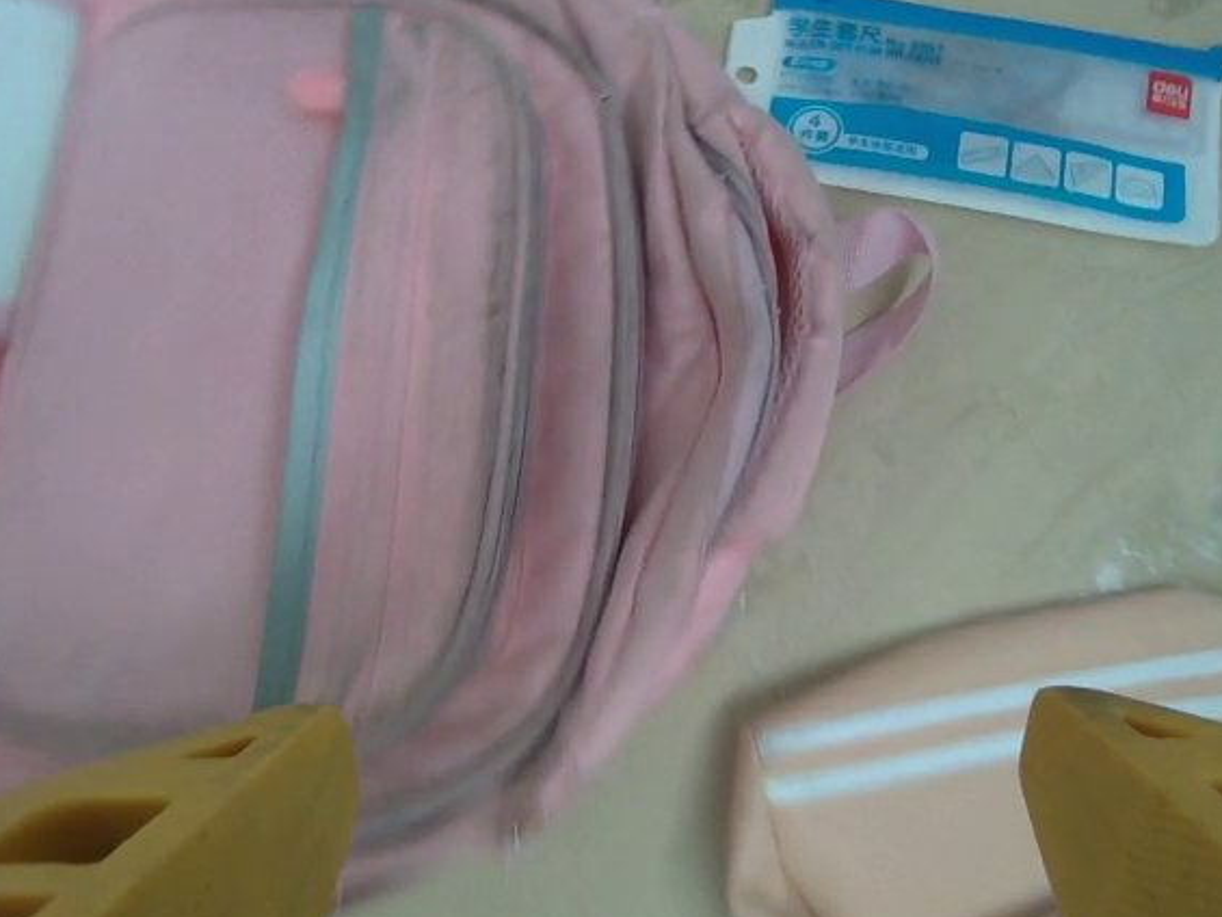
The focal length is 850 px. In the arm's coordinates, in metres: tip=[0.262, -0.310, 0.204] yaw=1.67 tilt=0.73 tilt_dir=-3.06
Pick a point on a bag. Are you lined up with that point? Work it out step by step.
Bag: at (429, 351)
Spot straight below the gripper: (669, 692)
Error right in the picture ≈ -0.068 m
Error up in the picture ≈ 0.089 m
Picture right, in the arm's axes = (cos(yaw), sin(yaw)) = (cos(1.67), sin(1.67)) = (-0.099, 0.995)
Picture up, in the arm's axes = (-sin(yaw), cos(yaw)) = (-0.995, -0.099)
Move = error right × picture right + error up × picture up = -0.068 × (-0.099, 0.995) + 0.089 × (-0.995, -0.099) = (-0.082, -0.076) m
New position = tip + move = (0.262, -0.310) + (-0.082, -0.076) = (0.180, -0.386) m
Distance to move = √((-0.082)² + (-0.076)²) = 0.112 m
Lined up (within 0.02 m)? 0.112 ≥ 0.02, so no
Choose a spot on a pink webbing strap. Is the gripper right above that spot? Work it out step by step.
Pink webbing strap: at (881, 243)
Spot straight below the gripper: (669, 692)
Error right in the picture ≈ 0.070 m
Error up in the picture ≈ 0.144 m
Picture right, in the arm's axes = (cos(yaw), sin(yaw)) = (cos(1.67), sin(1.67)) = (-0.099, 0.995)
Picture up, in the arm's axes = (-sin(yaw), cos(yaw)) = (-0.995, -0.099)
Move = error right × picture right + error up × picture up = 0.070 × (-0.099, 0.995) + 0.144 × (-0.995, -0.099) = (-0.150, 0.055) m
New position = tip + move = (0.262, -0.310) + (-0.150, 0.055) = (0.112, -0.255) m
Distance to move = √((-0.150)² + 0.055²) = 0.160 m
Lined up (within 0.02 m)? 0.160 ≥ 0.02, so no
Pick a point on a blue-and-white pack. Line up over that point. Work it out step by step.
Blue-and-white pack: at (1030, 120)
Spot straight below the gripper: (669, 692)
Error right in the picture ≈ 0.135 m
Error up in the picture ≈ 0.206 m
Picture right, in the arm's axes = (cos(yaw), sin(yaw)) = (cos(1.67), sin(1.67)) = (-0.099, 0.995)
Picture up, in the arm's axes = (-sin(yaw), cos(yaw)) = (-0.995, -0.099)
Move = error right × picture right + error up × picture up = 0.135 × (-0.099, 0.995) + 0.206 × (-0.995, -0.099) = (-0.218, 0.114) m
New position = tip + move = (0.262, -0.310) + (-0.218, 0.114) = (0.044, -0.196) m
Distance to move = √((-0.218)² + 0.114²) = 0.246 m
Already lined up (within 0.02 m)? 0.246 ≥ 0.02, so no
